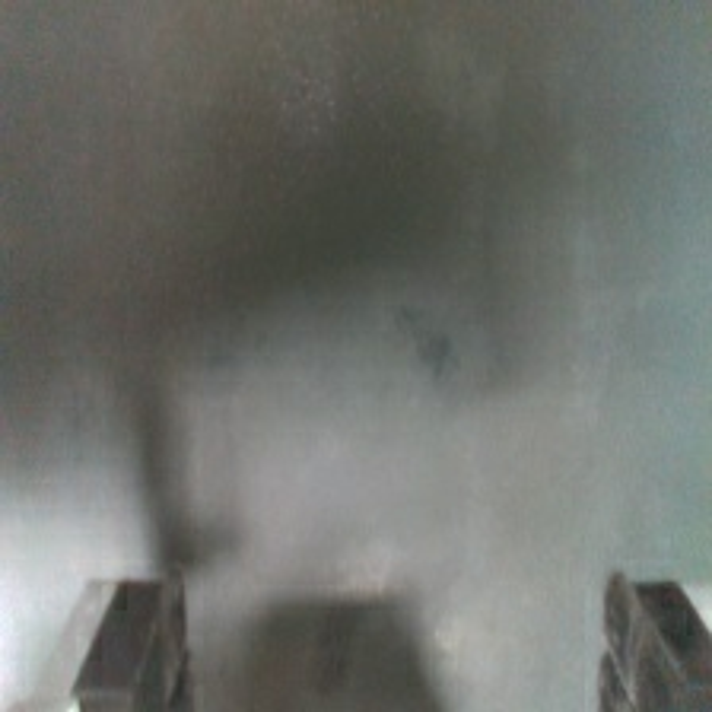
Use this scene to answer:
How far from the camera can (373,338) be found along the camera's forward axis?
9.9 centimetres

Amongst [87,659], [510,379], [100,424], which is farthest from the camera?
[510,379]

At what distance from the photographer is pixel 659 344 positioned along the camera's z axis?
4.61 inches

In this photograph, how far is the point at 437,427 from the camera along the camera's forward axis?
0.343 feet

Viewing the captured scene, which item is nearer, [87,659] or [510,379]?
[87,659]

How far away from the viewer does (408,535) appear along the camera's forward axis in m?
0.11

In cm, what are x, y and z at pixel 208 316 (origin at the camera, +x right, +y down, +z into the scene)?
(-2.7, -0.3, 9.0)

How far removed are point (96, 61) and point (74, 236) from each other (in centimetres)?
1.6

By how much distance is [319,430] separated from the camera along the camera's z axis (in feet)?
0.32

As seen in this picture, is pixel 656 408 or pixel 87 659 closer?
pixel 87 659

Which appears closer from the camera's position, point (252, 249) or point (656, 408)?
point (252, 249)

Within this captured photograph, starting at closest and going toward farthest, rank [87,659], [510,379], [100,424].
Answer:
[87,659] < [100,424] < [510,379]

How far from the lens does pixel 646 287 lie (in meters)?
0.11

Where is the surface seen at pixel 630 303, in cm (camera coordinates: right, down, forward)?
(6.1, -0.6, 11.4)

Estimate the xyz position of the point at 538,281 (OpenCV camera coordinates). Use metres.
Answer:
(0.038, -0.008, 0.107)

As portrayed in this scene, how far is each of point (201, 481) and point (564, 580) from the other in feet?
0.27

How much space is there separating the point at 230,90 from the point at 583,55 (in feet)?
0.23

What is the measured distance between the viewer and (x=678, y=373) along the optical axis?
0.12 m

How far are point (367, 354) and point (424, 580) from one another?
0.03 metres

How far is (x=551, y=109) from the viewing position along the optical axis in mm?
103

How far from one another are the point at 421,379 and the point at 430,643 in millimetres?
34

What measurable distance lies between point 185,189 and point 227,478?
31mm

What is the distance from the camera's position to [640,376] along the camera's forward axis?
11.7 centimetres
